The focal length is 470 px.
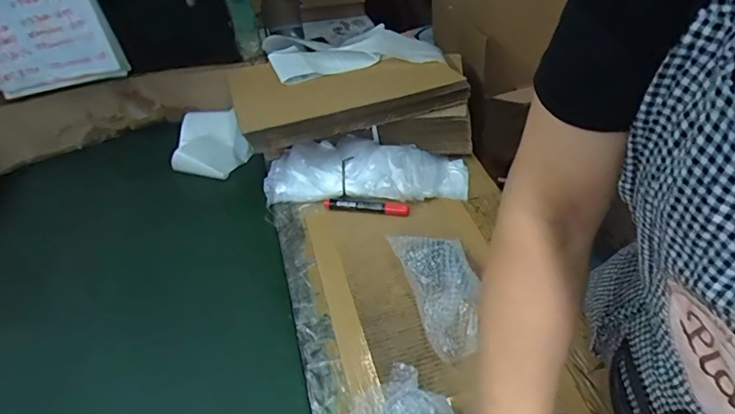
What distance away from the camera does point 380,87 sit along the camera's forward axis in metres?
0.807

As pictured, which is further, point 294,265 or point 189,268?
point 189,268

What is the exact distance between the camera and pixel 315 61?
33.14 inches

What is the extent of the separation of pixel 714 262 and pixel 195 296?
69.7 cm

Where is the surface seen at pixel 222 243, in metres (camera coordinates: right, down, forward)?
(-0.243, 0.062, 0.787)

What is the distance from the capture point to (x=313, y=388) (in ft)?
1.761

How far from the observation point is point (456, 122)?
766mm

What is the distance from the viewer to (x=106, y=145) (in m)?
0.941

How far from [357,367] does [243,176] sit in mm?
428

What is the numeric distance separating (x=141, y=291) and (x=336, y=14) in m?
0.927

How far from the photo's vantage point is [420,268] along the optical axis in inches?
23.32

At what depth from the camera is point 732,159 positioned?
17.0 centimetres

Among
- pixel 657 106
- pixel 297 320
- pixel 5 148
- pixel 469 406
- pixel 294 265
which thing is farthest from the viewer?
pixel 5 148

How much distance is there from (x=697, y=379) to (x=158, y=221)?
0.745 meters

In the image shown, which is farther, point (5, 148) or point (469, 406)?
point (5, 148)

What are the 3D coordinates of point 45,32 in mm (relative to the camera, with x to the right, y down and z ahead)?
(-547, -296, 797)

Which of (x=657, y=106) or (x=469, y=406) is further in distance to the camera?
(x=469, y=406)

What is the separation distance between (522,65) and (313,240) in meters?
0.824

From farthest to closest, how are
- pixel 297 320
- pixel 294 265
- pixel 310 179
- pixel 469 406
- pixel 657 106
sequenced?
pixel 310 179
pixel 294 265
pixel 297 320
pixel 469 406
pixel 657 106

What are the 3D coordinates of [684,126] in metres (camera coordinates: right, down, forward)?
(0.137, -0.035, 0.203)

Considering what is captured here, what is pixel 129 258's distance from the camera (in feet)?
2.423

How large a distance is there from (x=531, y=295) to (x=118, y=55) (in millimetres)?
815

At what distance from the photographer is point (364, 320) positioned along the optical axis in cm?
58.9
